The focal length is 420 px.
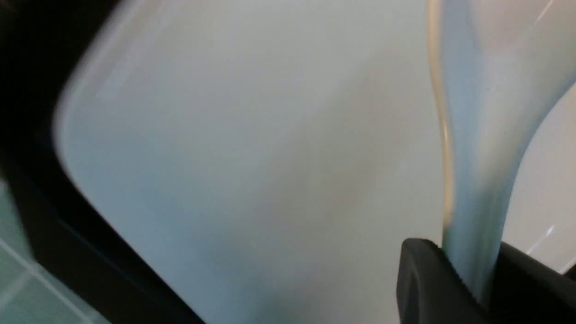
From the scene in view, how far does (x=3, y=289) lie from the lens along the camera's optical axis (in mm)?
224

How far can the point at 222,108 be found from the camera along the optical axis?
21.3cm

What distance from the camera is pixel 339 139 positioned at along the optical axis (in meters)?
0.222

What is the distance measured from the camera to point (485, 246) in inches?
4.26

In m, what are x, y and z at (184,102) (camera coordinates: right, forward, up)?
(-0.052, 0.211, 0.030)

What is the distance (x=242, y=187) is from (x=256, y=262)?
43 millimetres

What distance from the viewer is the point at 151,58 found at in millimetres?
204

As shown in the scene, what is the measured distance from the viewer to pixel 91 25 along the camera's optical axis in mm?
199

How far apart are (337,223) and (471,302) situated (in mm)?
142

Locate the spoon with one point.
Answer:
[478,171]

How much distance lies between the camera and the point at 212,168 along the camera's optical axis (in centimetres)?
21.8

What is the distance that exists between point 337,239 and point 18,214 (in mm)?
168

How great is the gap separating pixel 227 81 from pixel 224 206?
0.065 metres

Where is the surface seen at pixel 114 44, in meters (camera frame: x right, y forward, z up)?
(-0.082, 0.201, 0.056)

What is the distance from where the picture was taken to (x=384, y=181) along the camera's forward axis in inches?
8.96
